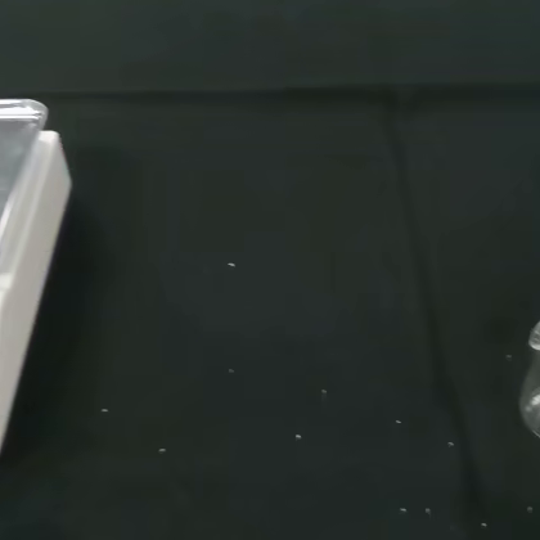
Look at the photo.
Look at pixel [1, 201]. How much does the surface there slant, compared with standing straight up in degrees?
86 degrees
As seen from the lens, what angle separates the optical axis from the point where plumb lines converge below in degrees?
41 degrees
